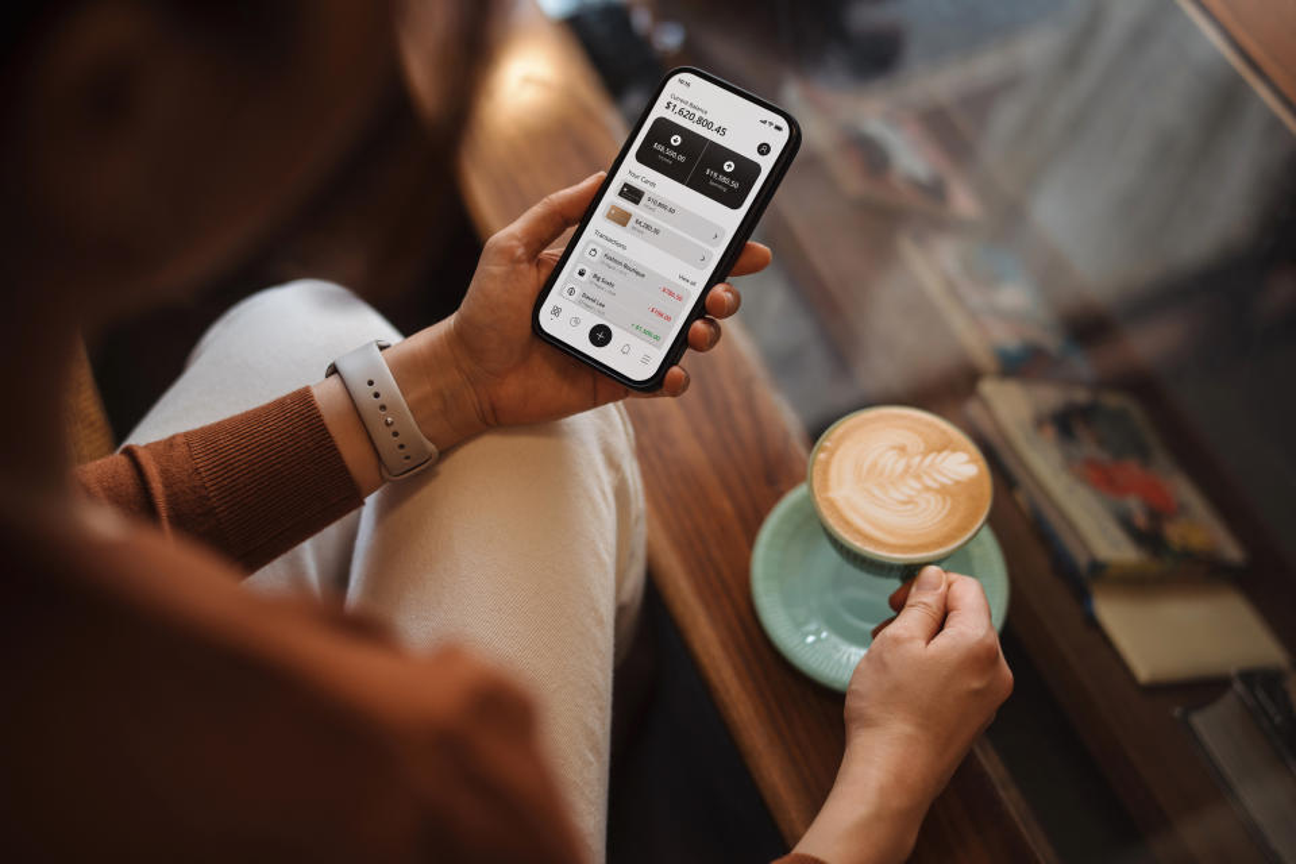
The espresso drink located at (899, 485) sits 56.9 cm from the camera.
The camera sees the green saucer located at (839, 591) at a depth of 62.3 cm.
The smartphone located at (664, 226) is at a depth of 60.4 cm.
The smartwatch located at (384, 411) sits 58.3 cm from the camera.
